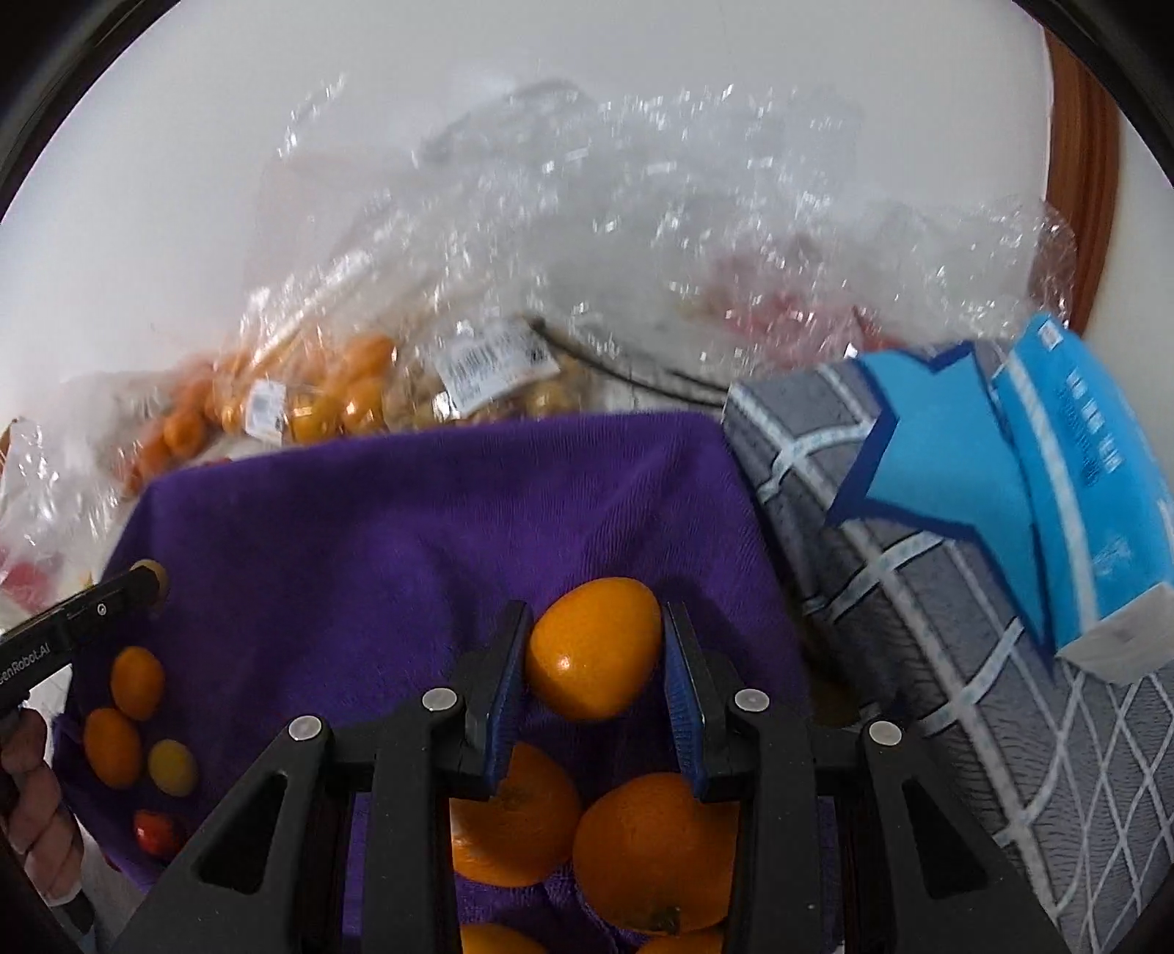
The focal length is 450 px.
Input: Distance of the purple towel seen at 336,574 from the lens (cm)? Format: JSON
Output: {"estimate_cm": 17}
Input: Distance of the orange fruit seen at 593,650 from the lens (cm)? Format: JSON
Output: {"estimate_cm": 10}
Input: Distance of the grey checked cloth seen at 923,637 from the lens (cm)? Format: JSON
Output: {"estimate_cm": 9}
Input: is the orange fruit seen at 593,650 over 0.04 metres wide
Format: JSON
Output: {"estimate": false}
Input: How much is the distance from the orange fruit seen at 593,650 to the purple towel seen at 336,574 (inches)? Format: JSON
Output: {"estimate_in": 5}
